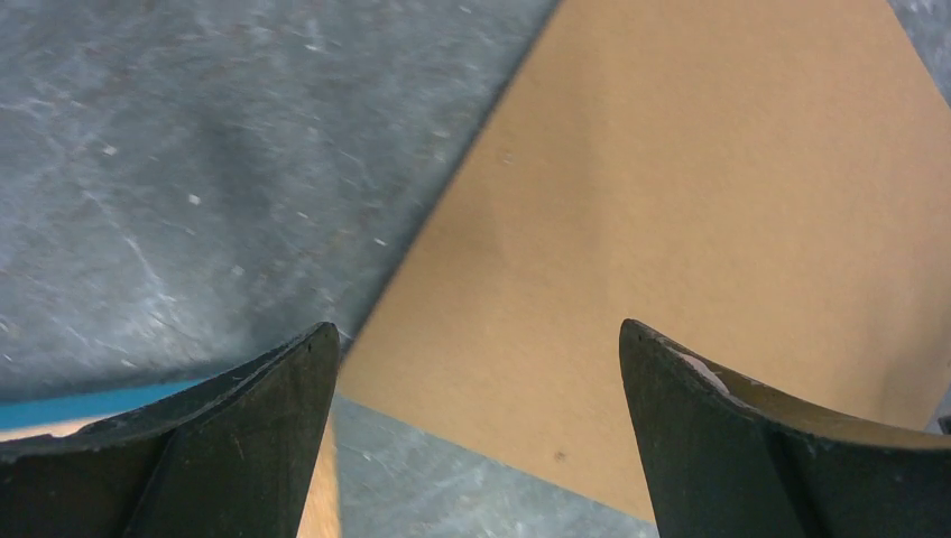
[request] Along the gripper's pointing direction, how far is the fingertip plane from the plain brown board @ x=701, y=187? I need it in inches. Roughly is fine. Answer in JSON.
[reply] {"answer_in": 4}
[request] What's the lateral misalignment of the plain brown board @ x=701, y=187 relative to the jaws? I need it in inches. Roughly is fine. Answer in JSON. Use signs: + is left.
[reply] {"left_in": -4}
